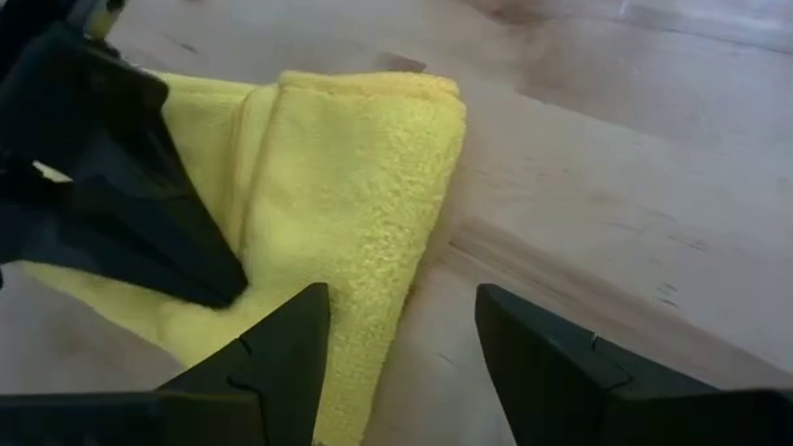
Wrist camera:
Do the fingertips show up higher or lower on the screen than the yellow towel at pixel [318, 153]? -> Lower.
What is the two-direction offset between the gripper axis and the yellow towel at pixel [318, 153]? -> 2.7 cm left, then 3.3 cm up.
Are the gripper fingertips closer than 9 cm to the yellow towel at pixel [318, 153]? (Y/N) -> Y.
